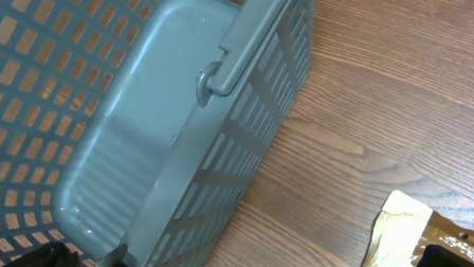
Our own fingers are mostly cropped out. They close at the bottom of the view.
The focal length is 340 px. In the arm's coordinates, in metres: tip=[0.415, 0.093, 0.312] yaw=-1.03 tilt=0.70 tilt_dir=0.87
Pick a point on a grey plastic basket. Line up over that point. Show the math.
Grey plastic basket: at (78, 144)
Going straight down, the gripper lands at: (308, 225)
Offset right in the picture ≈ -0.298 m
Offset up in the picture ≈ 0.100 m
Picture right, in the arm's axes = (cos(yaw), sin(yaw)) = (cos(-1.03), sin(-1.03)) = (0.515, -0.857)
Picture up, in the arm's axes = (-sin(yaw), cos(yaw)) = (0.857, 0.515)
Move = offset right * picture right + offset up * picture up = -0.298 * (0.515, -0.857) + 0.100 * (0.857, 0.515) = (-0.068, 0.307) m
Target = tip + move = (0.415, 0.093) + (-0.068, 0.307) = (0.347, 0.400) m
Distance to move = sqrt((-0.068)^2 + 0.307^2) = 0.314 m
Lined up before moving (within 0.02 m)? 0.314 >= 0.02, so no
